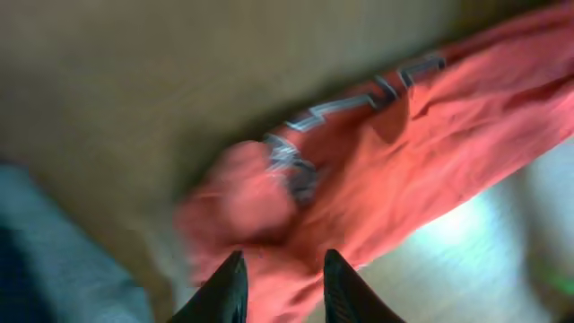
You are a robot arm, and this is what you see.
Question: Work out how far pixel 238,55 is from the camera's viewpoint. A rough figure will do.
Answer: 10 in.

Question: How far does the camera sit from pixel 37,276? A rough figure will do.
Answer: 8 in.

Question: how far pixel 238,55 from pixel 190,171
A rough figure will do.
Answer: 4 in.

Question: Pixel 318,151 or pixel 239,300: which one is farther away from the camera?
Answer: Pixel 318,151.

Question: camera to pixel 370,44 distance pls
A rough figure will do.
Answer: 11 in.

